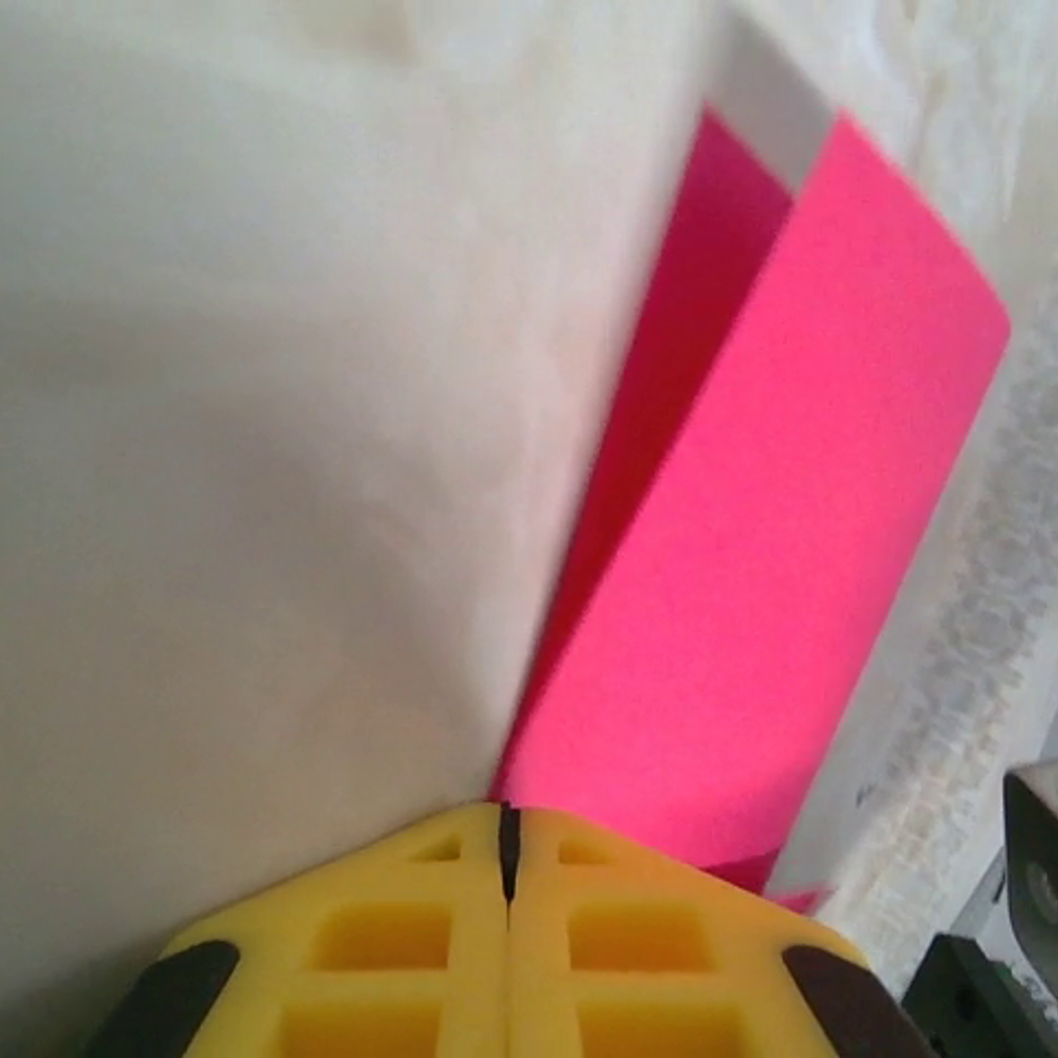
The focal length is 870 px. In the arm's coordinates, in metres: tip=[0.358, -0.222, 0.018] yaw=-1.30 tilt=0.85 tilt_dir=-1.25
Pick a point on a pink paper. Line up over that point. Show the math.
Pink paper: at (730, 578)
Where the gripper would land: (488, 838)
Offset right in the image ≈ 0.043 m
Offset up in the image ≈ 0.017 m
Image right, in the arm's axes = (cos(yaw), sin(yaw)) = (cos(-1.30), sin(-1.30)) = (0.267, -0.964)
Image up, in the arm's axes = (-sin(yaw), cos(yaw)) = (0.964, 0.267)
Move = offset right · image right + offset up · image up = 0.043 · (0.267, -0.964) + 0.017 · (0.964, 0.267) = (0.028, -0.037) m
Goal = tip + move = (0.358, -0.222) + (0.028, -0.037) = (0.386, -0.259) m
Length of the move = √(0.028² + (-0.037)²) = 0.046 m
Lined up before moving (within 0.02 m)? 0.046 ≥ 0.02, so no
